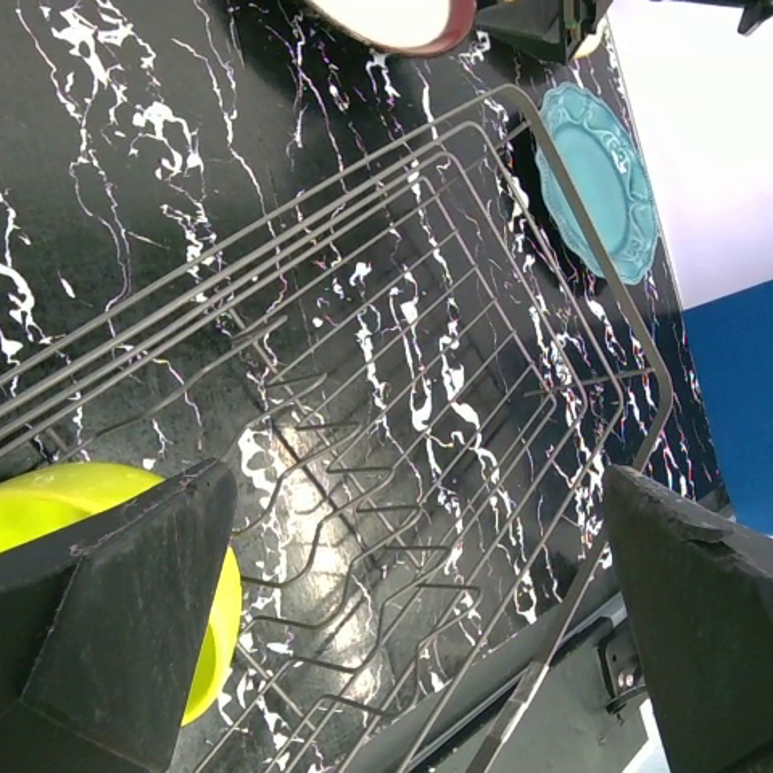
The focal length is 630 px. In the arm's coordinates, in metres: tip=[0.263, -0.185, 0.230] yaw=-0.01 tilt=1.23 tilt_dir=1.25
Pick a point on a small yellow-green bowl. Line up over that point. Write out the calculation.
Small yellow-green bowl: at (31, 506)
Spot straight below the gripper: (132, 510)
Offset right in the image: about -0.058 m
Offset up in the image: about -0.006 m
Image right, in the arm's axes = (cos(yaw), sin(yaw)) = (cos(-0.01), sin(-0.01)) = (1.000, -0.010)
Image up, in the arm's axes = (-sin(yaw), cos(yaw)) = (0.010, 1.000)
Move = offset right * image right + offset up * image up = -0.058 * (1.000, -0.010) + (-0.006) * (0.010, 1.000) = (-0.058, -0.005) m
New position = tip + move = (0.263, -0.185) + (-0.058, -0.005) = (0.205, -0.190) m
Length of the move = sqrt((-0.058)^2 + (-0.005)^2) = 0.058 m
Lined up before the move (within 0.02 m)? 0.058 >= 0.02, so no
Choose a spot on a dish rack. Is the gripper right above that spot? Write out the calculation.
Dish rack: at (388, 355)
Spot straight below the gripper: (132, 510)
Offset right in the image: about 0.156 m
Offset up in the image: about 0.114 m
Image right, in the arm's axes = (cos(yaw), sin(yaw)) = (cos(-0.01), sin(-0.01)) = (1.000, -0.010)
Image up, in the arm's axes = (-sin(yaw), cos(yaw)) = (0.010, 1.000)
Move = offset right * image right + offset up * image up = 0.156 * (1.000, -0.010) + 0.114 * (0.010, 1.000) = (0.157, 0.112) m
New position = tip + move = (0.263, -0.185) + (0.157, 0.112) = (0.420, -0.073) m
Length of the move = sqrt(0.157^2 + 0.112^2) = 0.193 m
Lined up (within 0.02 m)? 0.193 >= 0.02, so no
